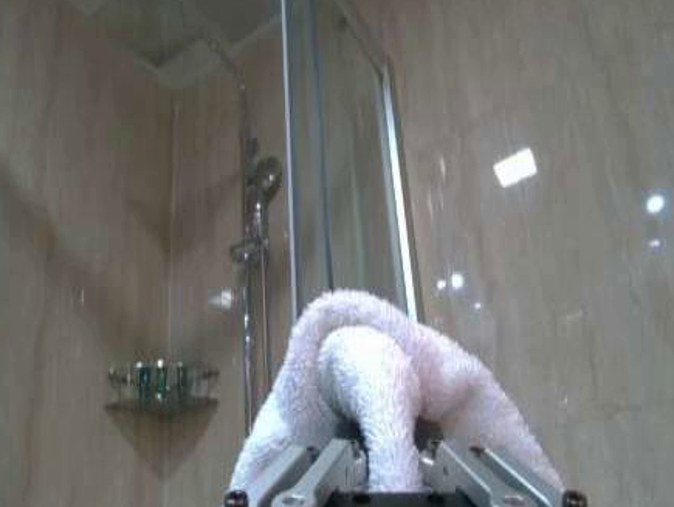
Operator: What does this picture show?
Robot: A gripper holds a white towel in a bathroom with beige walls, a glass shower panel, a chrome shower fixture and a corner shelf holding small bottles.
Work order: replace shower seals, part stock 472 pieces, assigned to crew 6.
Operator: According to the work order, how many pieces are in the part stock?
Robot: The part stock is 472 pieces.
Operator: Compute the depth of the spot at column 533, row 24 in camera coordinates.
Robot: 1.15 metres
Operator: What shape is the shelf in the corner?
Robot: The corner shelf is roughly triangular.
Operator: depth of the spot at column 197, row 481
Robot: 1.33 metres
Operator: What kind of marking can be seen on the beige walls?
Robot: Marble-like streaks
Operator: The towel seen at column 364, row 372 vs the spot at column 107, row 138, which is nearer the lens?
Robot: the towel seen at column 364, row 372
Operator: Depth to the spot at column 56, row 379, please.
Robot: 1.20 metres
